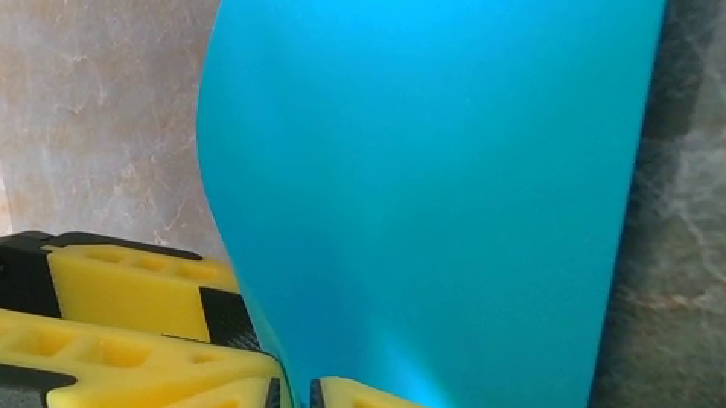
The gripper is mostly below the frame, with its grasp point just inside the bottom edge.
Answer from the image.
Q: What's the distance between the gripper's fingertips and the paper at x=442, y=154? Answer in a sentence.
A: From the fingertips, the distance to the paper at x=442, y=154 comes to 4.5cm.
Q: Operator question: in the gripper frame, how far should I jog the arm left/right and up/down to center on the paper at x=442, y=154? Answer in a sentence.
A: The in-plane displacement from the gripper axis to the paper at x=442, y=154 amounts to 2.0cm to the right and 3.9cm up.
